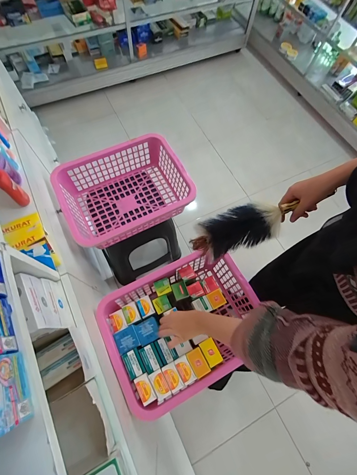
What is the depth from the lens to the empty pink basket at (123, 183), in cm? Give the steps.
Edges: (64, 216), (183, 165)
Physical span across the line of sight: about 45.3 cm
Apparent span = sqrt((183 - 64)^2 + (216 - 165)^2) = 129 px
Focal length: about 230 px
Distance = focal length * physical span / apparent span = 230 * 45.3 / 129 = 80.8 cm
